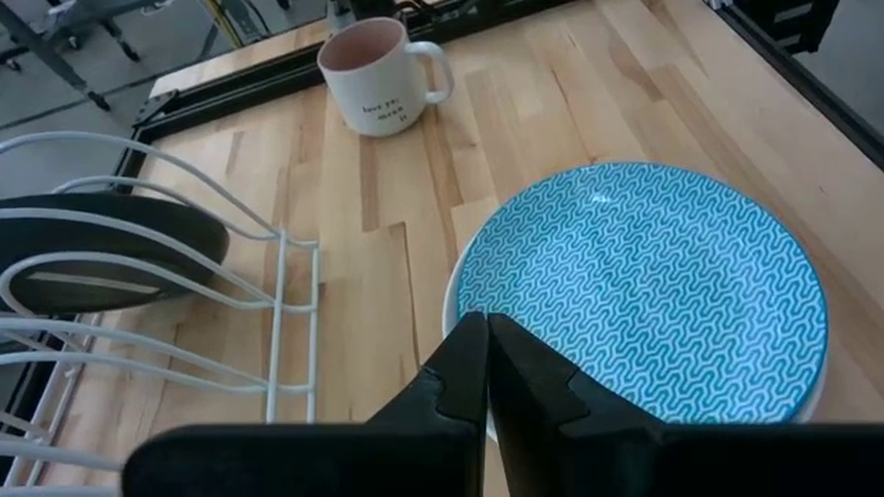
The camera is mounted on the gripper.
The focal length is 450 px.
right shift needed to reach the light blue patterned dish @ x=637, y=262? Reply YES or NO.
YES
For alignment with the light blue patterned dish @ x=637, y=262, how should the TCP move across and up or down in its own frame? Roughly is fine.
12 cm right / 6 cm down
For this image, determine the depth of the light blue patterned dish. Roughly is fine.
31 cm
